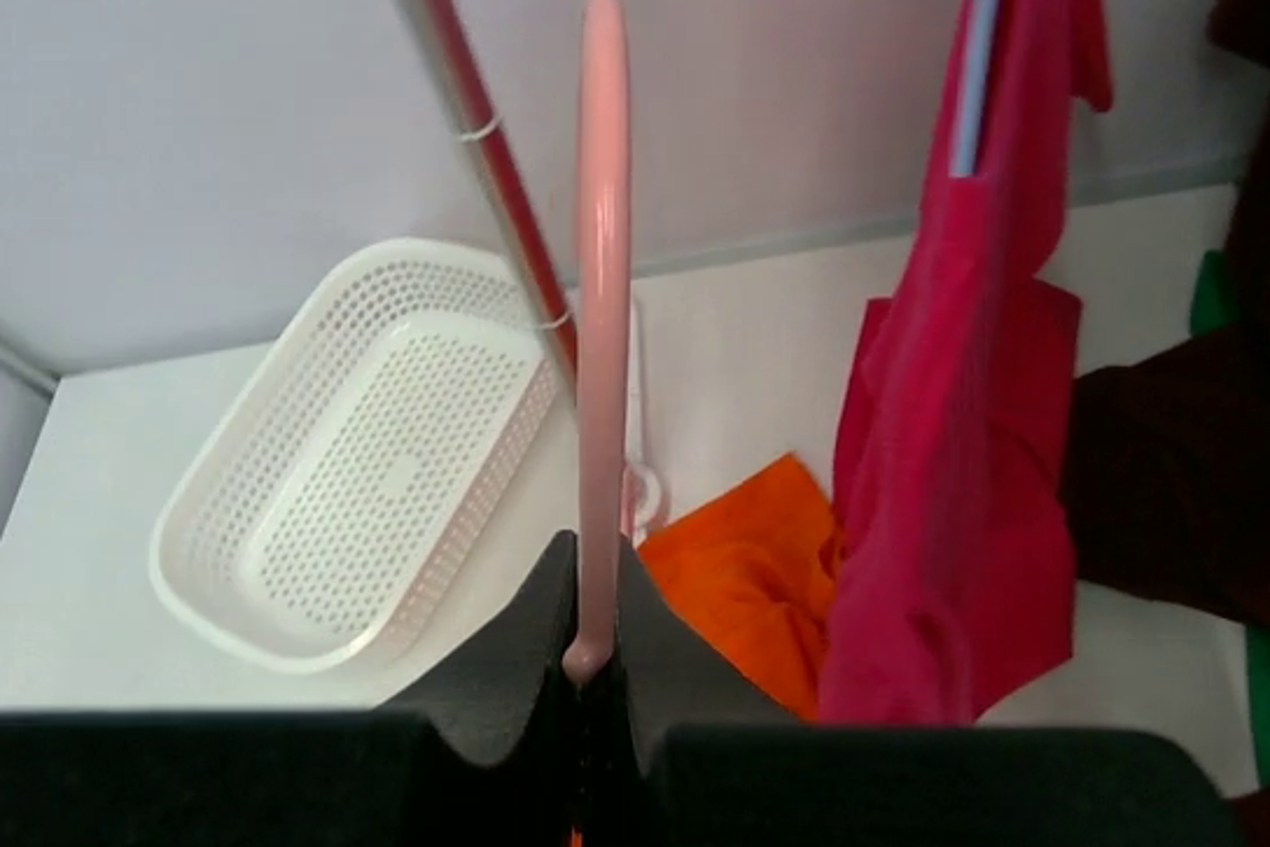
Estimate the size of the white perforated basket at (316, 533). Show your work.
True size: about 35.9 cm
Edges: (240, 654), (487, 252)
Size in pixels = sqrt((487 - 240)^2 + (654 - 252)^2) = 472 px
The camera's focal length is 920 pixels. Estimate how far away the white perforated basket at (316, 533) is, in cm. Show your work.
Distance = focal length * true size / size in pixels = 920 * 35.9 / 472 = 70.0 cm
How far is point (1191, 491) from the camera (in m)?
0.534
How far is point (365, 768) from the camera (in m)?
0.033
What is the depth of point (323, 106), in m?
0.661
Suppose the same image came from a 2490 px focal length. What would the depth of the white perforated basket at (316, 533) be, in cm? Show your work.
Distance = focal length * true size / size in pixels = 2490 * 35.9 / 472 = 189.4 cm
